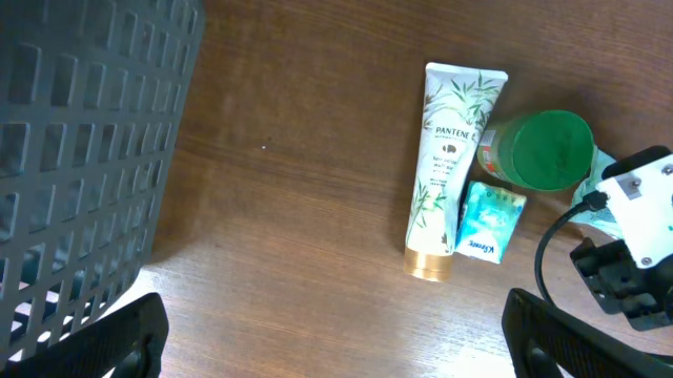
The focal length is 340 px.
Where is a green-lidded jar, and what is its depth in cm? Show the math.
Position in the image: (536, 147)
Endpoints: (535, 113), (535, 189)
Size in pixels = 189 - 113 = 76 px
True size ~ 6.1 cm
Distance = focal length * true size / size in pixels = 340 * 6.1 / 76 = 27.3 cm
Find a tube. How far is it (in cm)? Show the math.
Position in the image: (464, 88)
Endpoints: (440, 280), (467, 68)
Size in pixels = sqrt((467 - 440)**2 + (280 - 68)**2) = 214 px
True size ~ 21.0 cm
Distance = focal length * true size / size in pixels = 340 * 21.0 / 214 = 33.4 cm
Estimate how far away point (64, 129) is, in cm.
18.9
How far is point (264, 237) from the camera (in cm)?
38.3
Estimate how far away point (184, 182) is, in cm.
37.7
